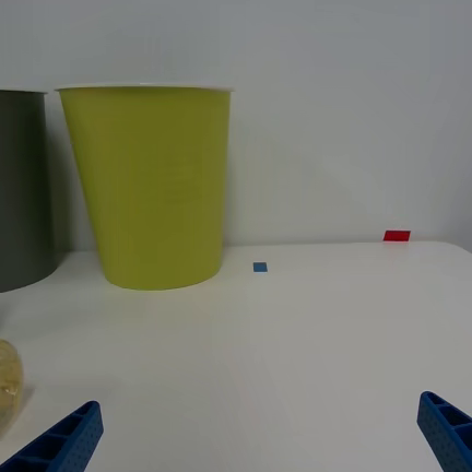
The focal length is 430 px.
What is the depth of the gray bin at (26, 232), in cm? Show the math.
Physical size ≈ 22.7 cm
Opposite edges: (27, 92), (27, 283)
Size in the image = 283 - 92 = 191 px
Distance from the camera = focal length · physical size / size in the image = 430 · 22.7 / 191 = 51.1 cm
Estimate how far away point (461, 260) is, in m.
0.635
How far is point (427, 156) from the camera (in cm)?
67.5
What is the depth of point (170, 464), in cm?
26.8
